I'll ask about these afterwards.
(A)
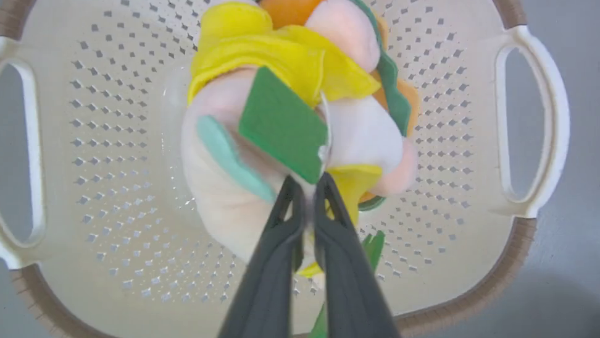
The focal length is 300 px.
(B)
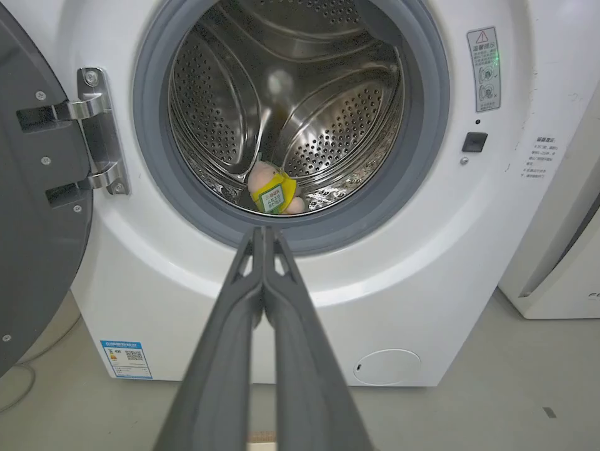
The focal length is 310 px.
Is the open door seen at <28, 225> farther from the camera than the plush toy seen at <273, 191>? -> No
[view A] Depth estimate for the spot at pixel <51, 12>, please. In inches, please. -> 6.5 inches
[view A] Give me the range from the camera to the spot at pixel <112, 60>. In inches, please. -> 8.7 inches
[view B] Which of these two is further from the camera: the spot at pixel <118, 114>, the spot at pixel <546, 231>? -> The spot at pixel <546, 231>
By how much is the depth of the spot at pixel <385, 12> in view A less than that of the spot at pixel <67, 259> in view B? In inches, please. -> 2.9 inches
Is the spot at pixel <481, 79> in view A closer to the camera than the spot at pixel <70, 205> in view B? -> Yes
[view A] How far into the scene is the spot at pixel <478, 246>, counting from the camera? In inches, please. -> 8.2 inches
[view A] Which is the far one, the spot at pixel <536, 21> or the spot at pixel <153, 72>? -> The spot at pixel <536, 21>
